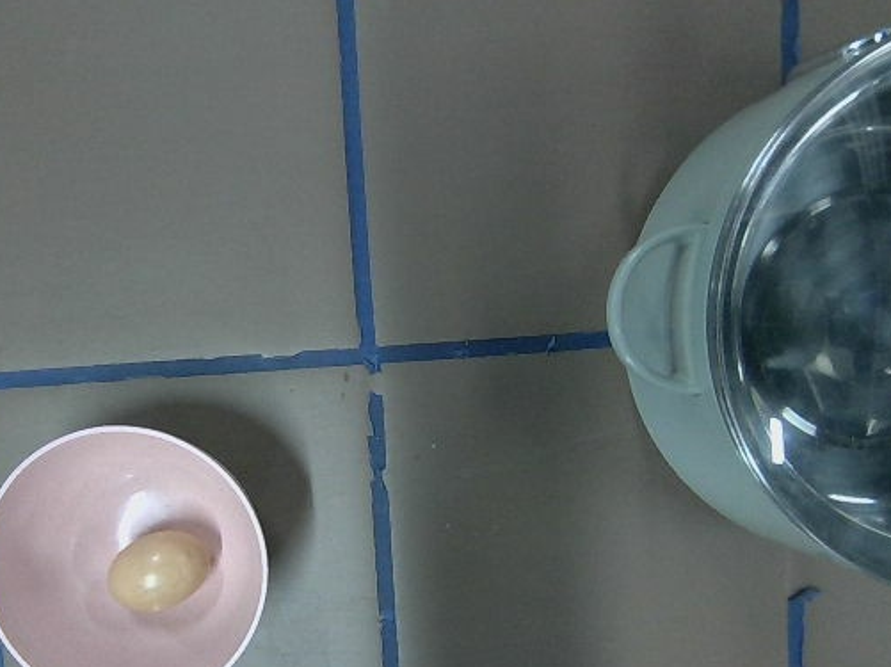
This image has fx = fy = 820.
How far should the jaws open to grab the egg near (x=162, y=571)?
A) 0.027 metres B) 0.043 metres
B
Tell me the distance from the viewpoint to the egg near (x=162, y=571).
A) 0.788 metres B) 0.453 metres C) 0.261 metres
B
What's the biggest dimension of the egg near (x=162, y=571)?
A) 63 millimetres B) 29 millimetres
A
